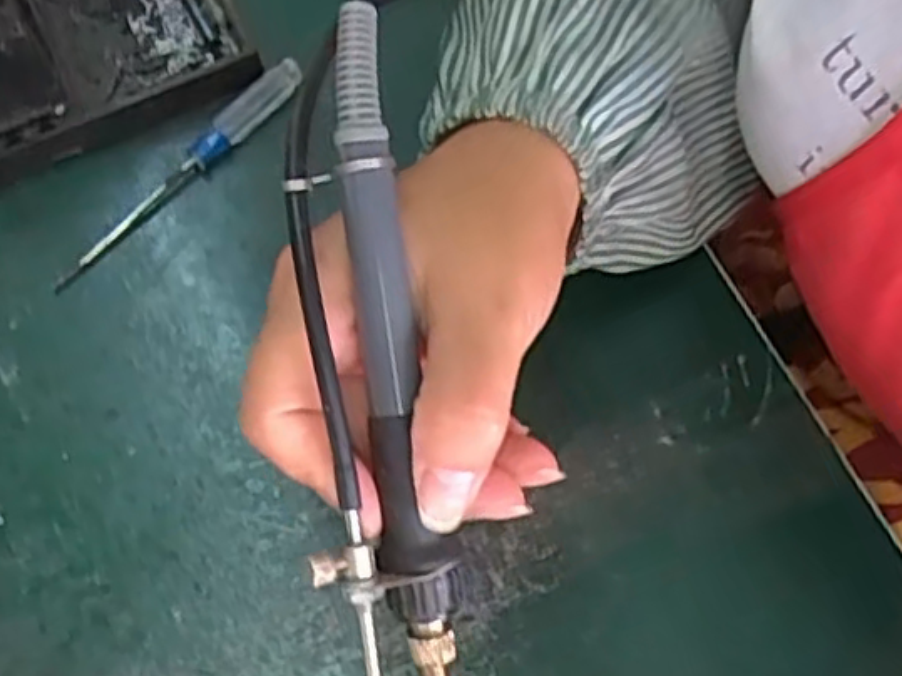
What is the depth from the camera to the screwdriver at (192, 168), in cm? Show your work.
Opposite edges: (56, 293), (299, 64)
Physical span parallel to the image plane ≈ 12.2 cm
Span in pixels = √((299 - 56)² + (293 - 64)²) = 334 px
Focal length ≈ 970 px
Distance from the camera = focal length × physical span / span in pixels = 970 × 12.2 / 334 = 35.4 cm
